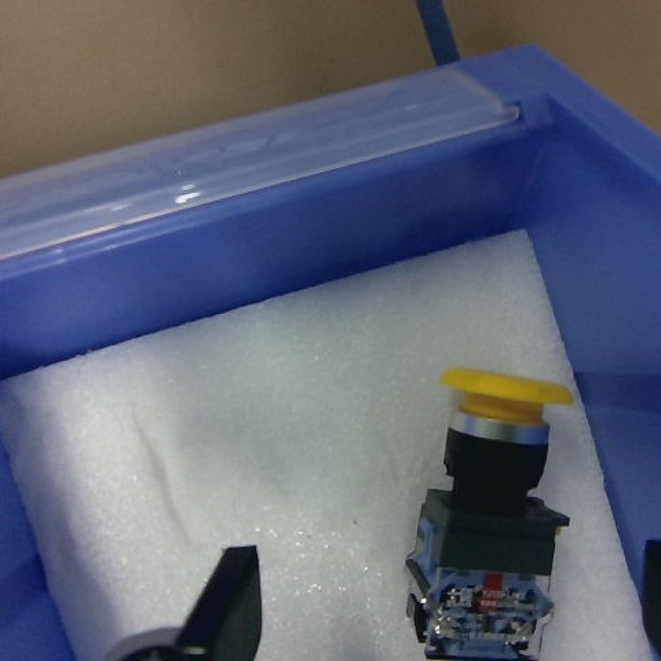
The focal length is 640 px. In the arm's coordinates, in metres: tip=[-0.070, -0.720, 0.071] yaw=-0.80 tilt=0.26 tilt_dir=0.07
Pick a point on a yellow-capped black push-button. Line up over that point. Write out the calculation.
Yellow-capped black push-button: at (493, 529)
Spot straight below the gripper: (438, 551)
Offset right in the image ≈ 0.015 m
Offset up in the image ≈ 0.004 m
Image right, in the arm's axes = (cos(yaw), sin(yaw)) = (cos(-0.80), sin(-0.80)) = (0.697, -0.717)
Image up, in the arm's axes = (-sin(yaw), cos(yaw)) = (0.717, 0.697)
Move = offset right · image right + offset up · image up = 0.015 · (0.697, -0.717) + 0.004 · (0.717, 0.697) = (0.013, -0.008) m
New position = tip + move = (-0.070, -0.720) + (0.013, -0.008) = (-0.057, -0.728) m
Distance to move = √(0.013² + (-0.008)²) = 0.015 m
Lined up before the move (within 0.02 m)? 0.015 < 0.02, so yes
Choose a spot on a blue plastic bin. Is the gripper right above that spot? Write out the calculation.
Blue plastic bin: at (642, 207)
Spot straight below the gripper: (438, 551)
Offset right in the image ≈ 0.043 m
Offset up in the image ≈ 0.084 m
Image right, in the arm's axes = (cos(yaw), sin(yaw)) = (cos(-0.80), sin(-0.80)) = (0.697, -0.717)
Image up, in the arm's axes = (-sin(yaw), cos(yaw)) = (0.717, 0.697)
Move = offset right · image right + offset up · image up = 0.043 · (0.697, -0.717) + 0.084 · (0.717, 0.697) = (0.090, 0.028) m
New position = tip + move = (-0.070, -0.720) + (0.090, 0.028) = (0.020, -0.692) m
Distance to move = √(0.090² + 0.028²) = 0.094 m
Lined up (within 0.02 m)? 0.094 ≥ 0.02, so no
